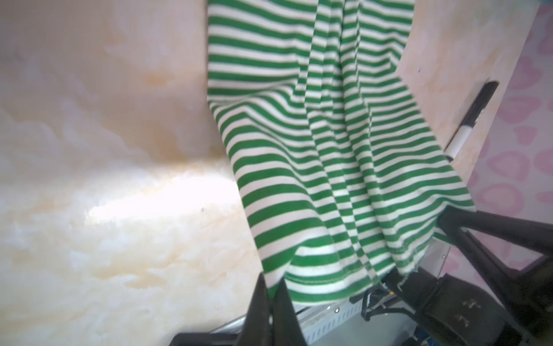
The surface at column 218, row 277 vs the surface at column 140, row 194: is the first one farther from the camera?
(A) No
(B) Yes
(B)

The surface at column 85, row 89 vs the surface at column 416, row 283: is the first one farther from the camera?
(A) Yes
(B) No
(B)

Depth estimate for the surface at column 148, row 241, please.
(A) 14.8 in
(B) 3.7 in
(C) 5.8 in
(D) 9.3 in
(C)

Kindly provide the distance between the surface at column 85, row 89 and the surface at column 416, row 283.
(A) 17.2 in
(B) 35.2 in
(A)

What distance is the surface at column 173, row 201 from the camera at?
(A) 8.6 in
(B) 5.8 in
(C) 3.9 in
(B)

